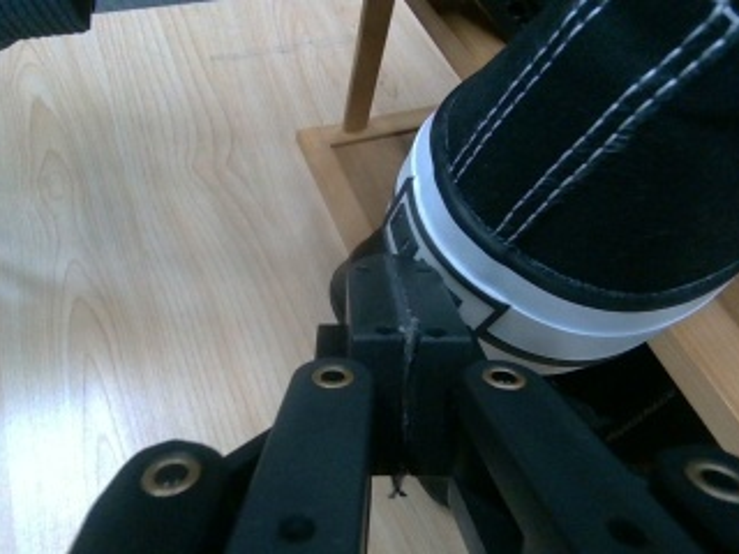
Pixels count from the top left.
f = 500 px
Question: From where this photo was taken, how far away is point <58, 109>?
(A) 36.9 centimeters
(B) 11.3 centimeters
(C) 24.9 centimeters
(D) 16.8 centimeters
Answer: A

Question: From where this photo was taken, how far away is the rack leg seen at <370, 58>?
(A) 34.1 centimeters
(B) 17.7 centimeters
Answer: A

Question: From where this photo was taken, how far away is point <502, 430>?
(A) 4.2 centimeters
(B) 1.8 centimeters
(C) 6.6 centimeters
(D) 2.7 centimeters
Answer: C

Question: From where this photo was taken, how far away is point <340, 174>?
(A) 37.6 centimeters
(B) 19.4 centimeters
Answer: A

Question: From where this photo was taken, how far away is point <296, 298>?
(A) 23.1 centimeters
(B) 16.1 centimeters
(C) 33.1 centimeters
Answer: C

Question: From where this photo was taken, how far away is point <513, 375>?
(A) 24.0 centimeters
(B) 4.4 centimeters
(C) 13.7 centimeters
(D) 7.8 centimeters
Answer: D

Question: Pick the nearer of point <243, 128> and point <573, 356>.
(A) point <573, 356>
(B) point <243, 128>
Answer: A

